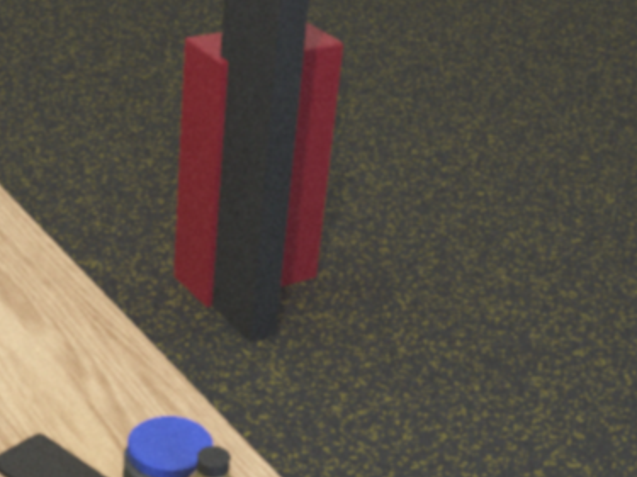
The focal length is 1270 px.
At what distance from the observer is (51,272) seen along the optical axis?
1.673 metres

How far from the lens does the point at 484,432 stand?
2.816m

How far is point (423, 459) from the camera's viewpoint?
271.0cm

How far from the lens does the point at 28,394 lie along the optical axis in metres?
1.437
